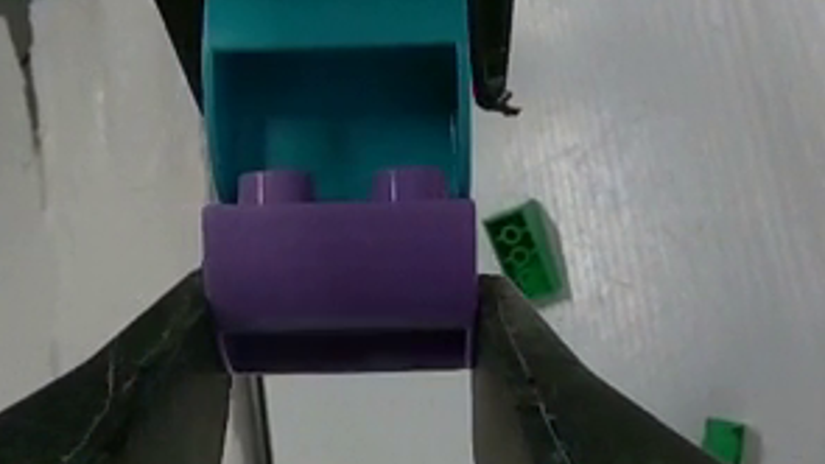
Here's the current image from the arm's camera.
### Claim one: the green brick at (518, 233) sits left of the purple block at (320, 289). Claim two: the green brick at (518, 233) sits right of the purple block at (320, 289). Which claim is true, the first claim or the second claim?
the second claim

### If the purple block at (320, 289) and the green brick at (518, 233) were swept rightward together in the camera's view, which of the purple block at (320, 289) or the green brick at (518, 233) would be at the back, liable to be bumped from behind?
the purple block

